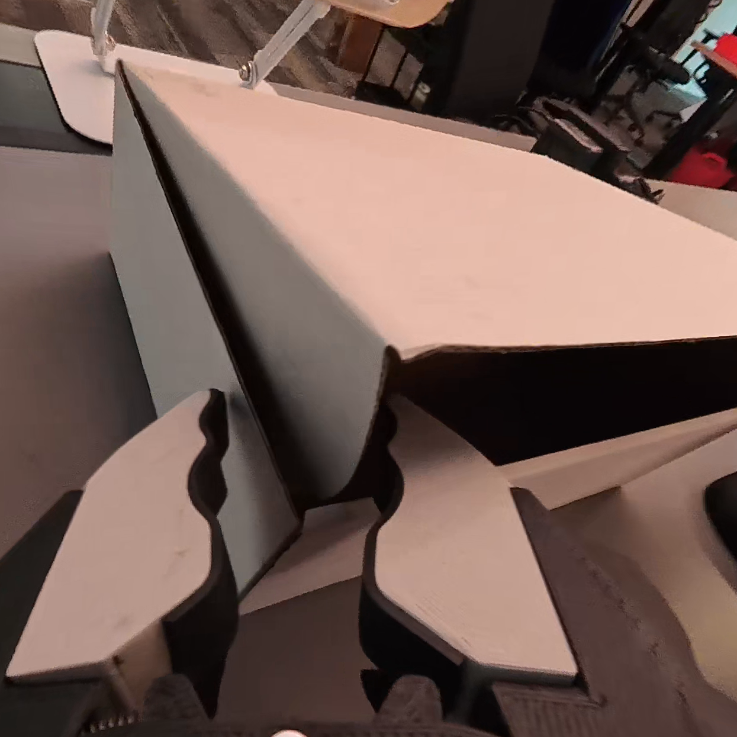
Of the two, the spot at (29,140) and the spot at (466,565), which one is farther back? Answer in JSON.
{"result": "spot at (29,140)"}

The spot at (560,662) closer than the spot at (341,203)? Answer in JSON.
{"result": true}

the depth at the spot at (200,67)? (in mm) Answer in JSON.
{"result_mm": 497}

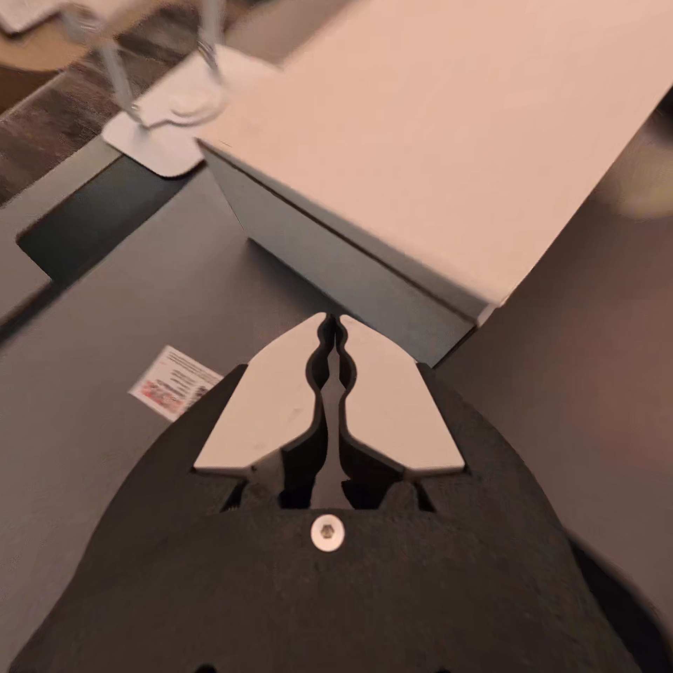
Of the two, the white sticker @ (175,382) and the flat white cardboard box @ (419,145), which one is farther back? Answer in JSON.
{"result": "white sticker"}

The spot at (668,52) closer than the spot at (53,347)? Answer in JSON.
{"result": true}

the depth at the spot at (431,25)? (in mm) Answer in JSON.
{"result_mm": 214}

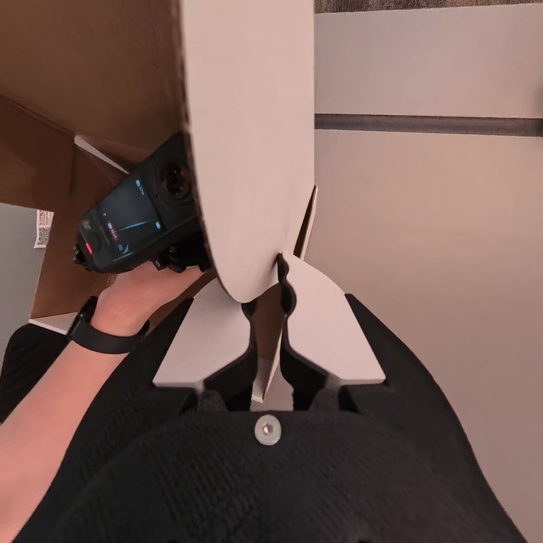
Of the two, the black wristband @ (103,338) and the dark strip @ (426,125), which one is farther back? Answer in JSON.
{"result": "dark strip"}

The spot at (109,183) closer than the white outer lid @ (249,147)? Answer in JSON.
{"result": false}

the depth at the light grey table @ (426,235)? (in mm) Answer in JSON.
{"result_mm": 312}

